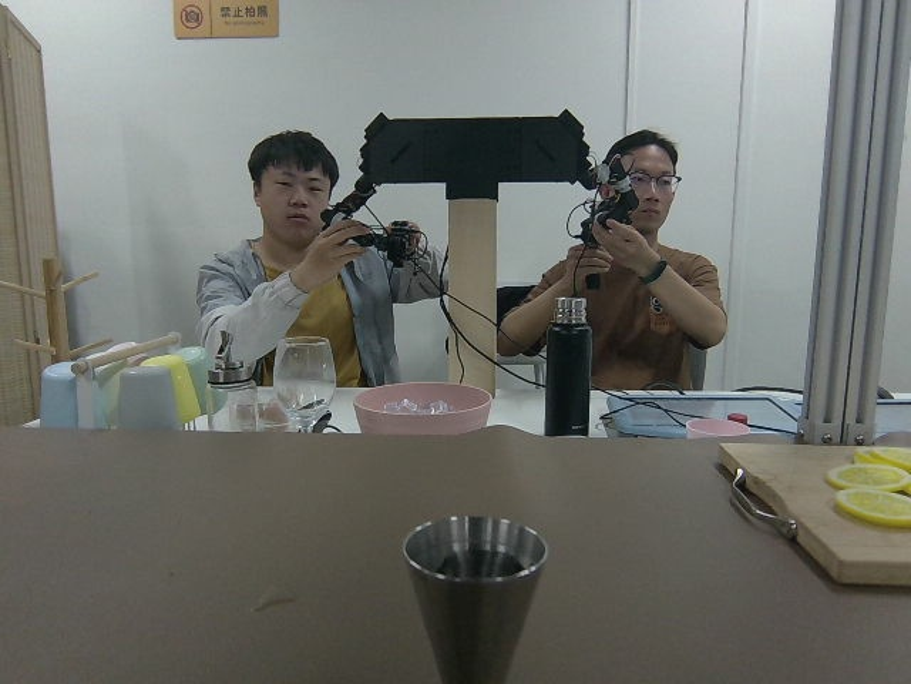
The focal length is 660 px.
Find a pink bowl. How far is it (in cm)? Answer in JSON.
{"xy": [460, 419], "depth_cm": 85.3}
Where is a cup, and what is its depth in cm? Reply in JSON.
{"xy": [147, 406], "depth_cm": 79.3}
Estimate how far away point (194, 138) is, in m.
2.534
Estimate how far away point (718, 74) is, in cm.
244.2
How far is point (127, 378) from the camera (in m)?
0.791
